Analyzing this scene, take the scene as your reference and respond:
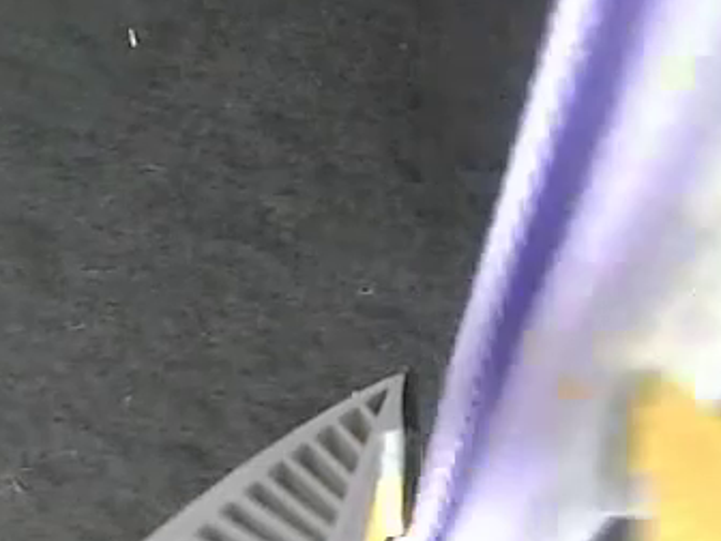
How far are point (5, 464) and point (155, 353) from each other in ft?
0.23

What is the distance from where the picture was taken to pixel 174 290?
272 millimetres

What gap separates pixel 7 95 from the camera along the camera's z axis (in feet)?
0.86

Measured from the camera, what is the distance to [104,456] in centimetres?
30.2

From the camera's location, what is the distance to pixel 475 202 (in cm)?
23.8

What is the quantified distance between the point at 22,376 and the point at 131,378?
0.03 meters

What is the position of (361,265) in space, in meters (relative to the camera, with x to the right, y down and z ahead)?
(0.000, -0.001, 0.254)

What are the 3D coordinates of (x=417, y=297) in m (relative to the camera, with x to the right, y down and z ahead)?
(0.015, 0.007, 0.253)

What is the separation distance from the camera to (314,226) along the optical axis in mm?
253

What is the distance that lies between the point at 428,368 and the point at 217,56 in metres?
0.10

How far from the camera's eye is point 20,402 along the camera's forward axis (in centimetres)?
30.2

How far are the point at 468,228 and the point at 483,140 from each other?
0.02m

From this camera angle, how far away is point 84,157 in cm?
26.3

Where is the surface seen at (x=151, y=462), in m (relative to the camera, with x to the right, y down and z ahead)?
(-0.061, 0.056, 0.298)

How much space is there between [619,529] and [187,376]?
0.415ft

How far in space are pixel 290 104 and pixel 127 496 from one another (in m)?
0.14

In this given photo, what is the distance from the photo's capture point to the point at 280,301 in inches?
10.42

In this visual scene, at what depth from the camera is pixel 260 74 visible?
24.0 cm
